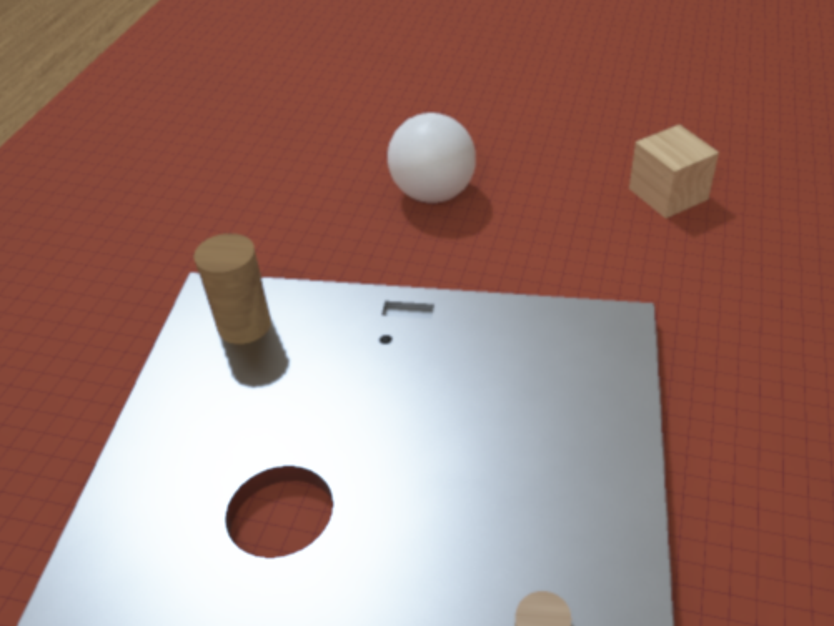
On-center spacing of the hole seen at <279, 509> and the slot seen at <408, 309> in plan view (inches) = 4.1
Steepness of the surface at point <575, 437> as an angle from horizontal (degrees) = 0
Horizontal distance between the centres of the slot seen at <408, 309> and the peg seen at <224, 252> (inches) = 2.7
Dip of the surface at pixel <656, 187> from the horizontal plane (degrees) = 90
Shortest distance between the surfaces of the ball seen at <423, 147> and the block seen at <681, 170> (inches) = 3.1
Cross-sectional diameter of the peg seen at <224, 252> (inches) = 0.9
